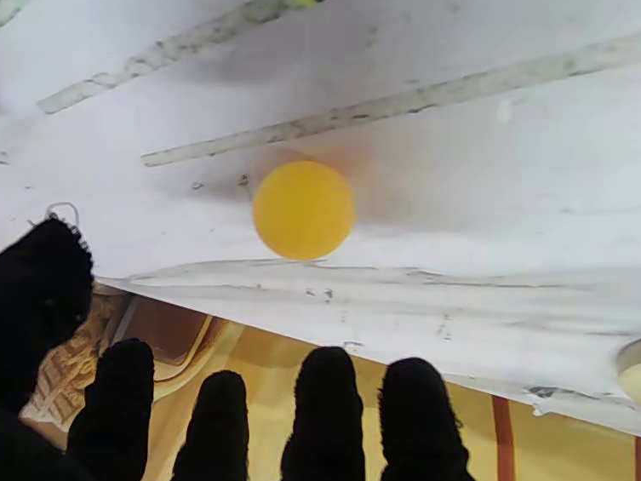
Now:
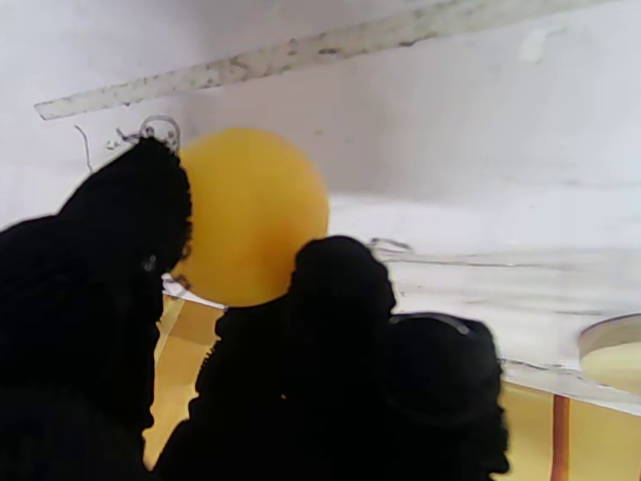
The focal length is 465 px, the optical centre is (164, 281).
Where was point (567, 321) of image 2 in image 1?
[600, 342]
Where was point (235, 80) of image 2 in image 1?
[293, 136]
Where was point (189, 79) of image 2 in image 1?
[260, 136]
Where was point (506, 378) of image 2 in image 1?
[562, 410]
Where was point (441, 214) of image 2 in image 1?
[465, 240]
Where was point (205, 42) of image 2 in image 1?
[272, 111]
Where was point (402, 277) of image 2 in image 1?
[443, 301]
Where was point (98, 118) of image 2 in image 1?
[188, 165]
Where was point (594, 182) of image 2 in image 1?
[582, 211]
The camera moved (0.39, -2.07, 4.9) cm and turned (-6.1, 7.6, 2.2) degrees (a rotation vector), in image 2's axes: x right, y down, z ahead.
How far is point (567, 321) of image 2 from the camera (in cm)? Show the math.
Match in image 1: (600, 342)
Lens distortion: small
Corrected for the turn = (600, 342) rotated by (6.1, -7.6, -2.2) degrees = (495, 275)
Shift in x = 495 - 567 = -72 px
Pixels from centre = 495 - 164 = 331 px
Depth = (focal length * move right - pixels from centre * move ahead) / shift = (465 * 0.39 - 331 * 4.9) / (-72) = (181.35 - 1621.9) / (-72) = -1440.55 / (-72) = 20.0 cm
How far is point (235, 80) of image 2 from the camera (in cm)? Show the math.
Match in image 1: (293, 136)
Lens distortion: small
Corrected for the turn = (293, 136) rotated by (6.1, -7.6, -2.2) degrees = (226, 81)
Shift in x = 226 - 235 = -9 px, too small to triangulate
Estimated depth ~ 13.3 cm
